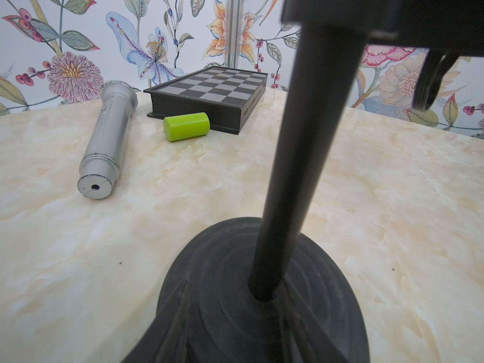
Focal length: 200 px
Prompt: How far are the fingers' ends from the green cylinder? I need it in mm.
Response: 215 millimetres

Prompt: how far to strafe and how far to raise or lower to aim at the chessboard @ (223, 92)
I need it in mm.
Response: 21 millimetres to the left, then 51 millimetres up

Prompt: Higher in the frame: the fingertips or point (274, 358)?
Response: the fingertips

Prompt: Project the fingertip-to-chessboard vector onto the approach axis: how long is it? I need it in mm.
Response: 314 millimetres

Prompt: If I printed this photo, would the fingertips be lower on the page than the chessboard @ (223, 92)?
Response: yes

